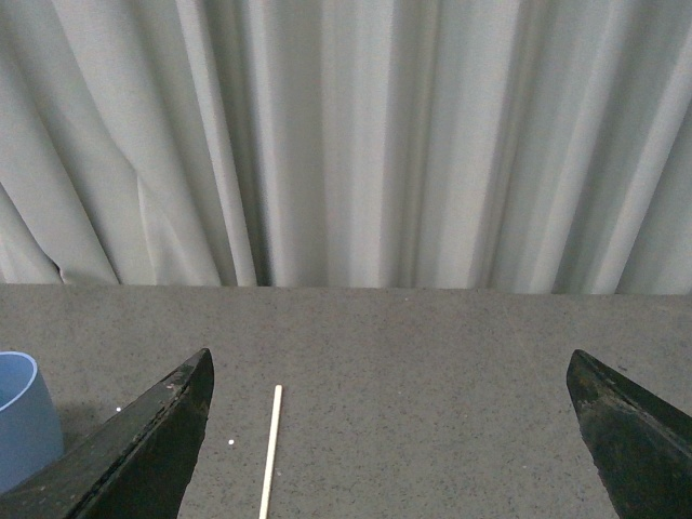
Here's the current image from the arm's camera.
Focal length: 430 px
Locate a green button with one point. green button not visible
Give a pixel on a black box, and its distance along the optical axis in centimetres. can't see any black box
